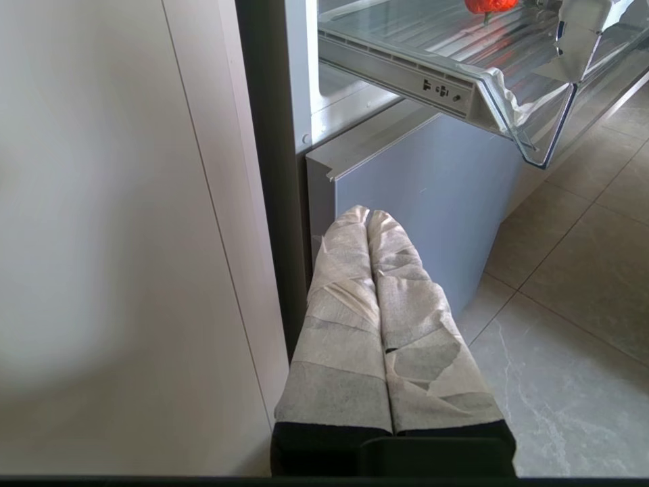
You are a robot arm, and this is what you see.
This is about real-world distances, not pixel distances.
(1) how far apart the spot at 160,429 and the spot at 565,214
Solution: About 5.1 ft.
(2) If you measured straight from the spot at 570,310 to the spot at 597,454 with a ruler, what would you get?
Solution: About 1.4 ft.
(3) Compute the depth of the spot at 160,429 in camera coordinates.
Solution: About 2.0 ft.
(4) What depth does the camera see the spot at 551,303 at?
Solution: About 4.4 ft.
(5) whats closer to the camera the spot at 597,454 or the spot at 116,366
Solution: The spot at 116,366.
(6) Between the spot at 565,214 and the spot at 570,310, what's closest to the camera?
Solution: The spot at 570,310.
